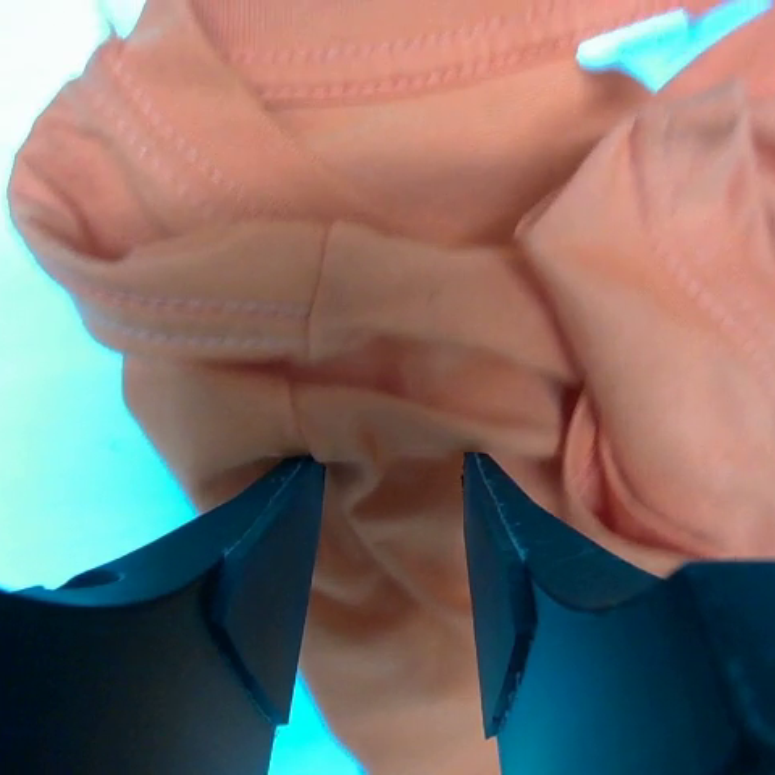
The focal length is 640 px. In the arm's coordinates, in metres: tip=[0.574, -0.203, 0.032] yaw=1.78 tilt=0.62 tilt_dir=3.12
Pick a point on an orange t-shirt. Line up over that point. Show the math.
Orange t-shirt: at (448, 165)
Where the gripper would land: (389, 464)
Gap right in the image ≈ 0.014 m
Gap up in the image ≈ 0.067 m
Image right, in the arm's axes = (cos(yaw), sin(yaw)) = (cos(1.78), sin(1.78)) = (-0.208, 0.978)
Image up, in the arm's axes = (-sin(yaw), cos(yaw)) = (-0.978, -0.208)
Move = gap right * image right + gap up * image up = 0.014 * (-0.208, 0.978) + 0.067 * (-0.978, -0.208) = (-0.068, 0.000) m
New position = tip + move = (0.574, -0.203) + (-0.068, 0.000) = (0.506, -0.203) m
Length of the move = sqrt((-0.068)^2 + 0.000^2) = 0.068 m
Lined up already (within 0.02 m)? 0.068 >= 0.02, so no
